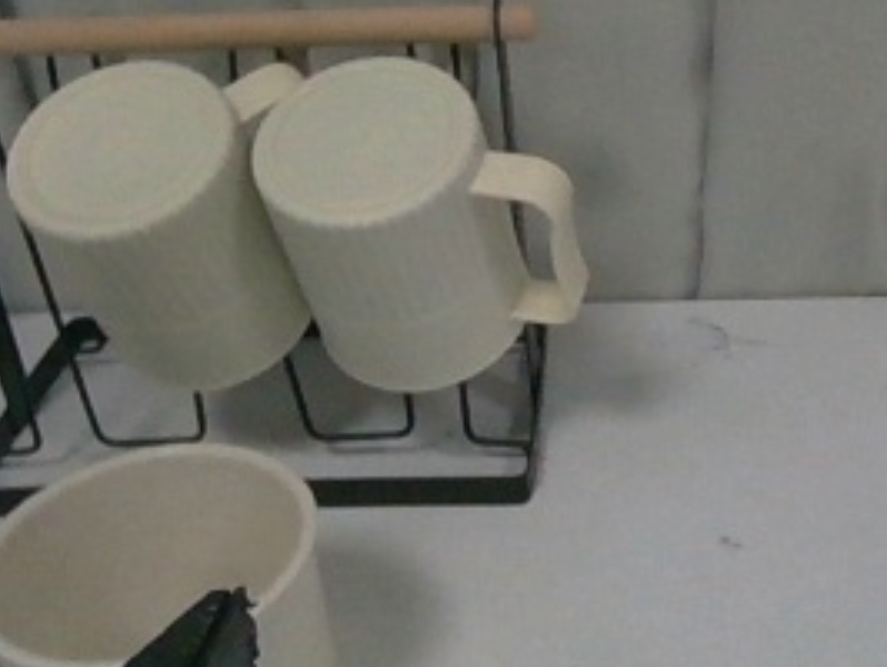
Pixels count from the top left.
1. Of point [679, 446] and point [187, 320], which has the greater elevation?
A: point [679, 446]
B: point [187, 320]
B: point [187, 320]
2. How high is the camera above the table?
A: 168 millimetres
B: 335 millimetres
B: 335 millimetres
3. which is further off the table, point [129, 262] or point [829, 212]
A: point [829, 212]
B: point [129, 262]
B: point [129, 262]
